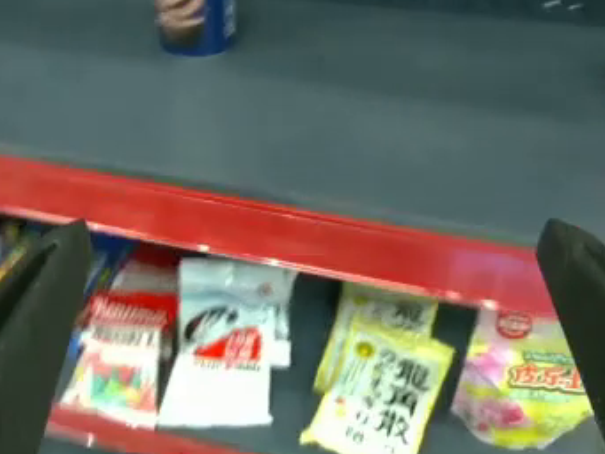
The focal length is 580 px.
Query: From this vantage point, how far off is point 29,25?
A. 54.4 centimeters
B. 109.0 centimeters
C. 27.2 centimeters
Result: A
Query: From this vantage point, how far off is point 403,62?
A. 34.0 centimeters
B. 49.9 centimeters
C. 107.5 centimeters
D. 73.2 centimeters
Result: B
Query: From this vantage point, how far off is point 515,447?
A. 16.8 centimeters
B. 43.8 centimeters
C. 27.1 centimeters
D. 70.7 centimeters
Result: D
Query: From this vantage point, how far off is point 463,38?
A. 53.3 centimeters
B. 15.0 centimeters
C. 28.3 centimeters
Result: A
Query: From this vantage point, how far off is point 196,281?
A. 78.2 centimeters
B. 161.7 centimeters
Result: A
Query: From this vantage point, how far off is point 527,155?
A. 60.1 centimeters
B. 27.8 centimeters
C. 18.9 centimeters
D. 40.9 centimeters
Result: D
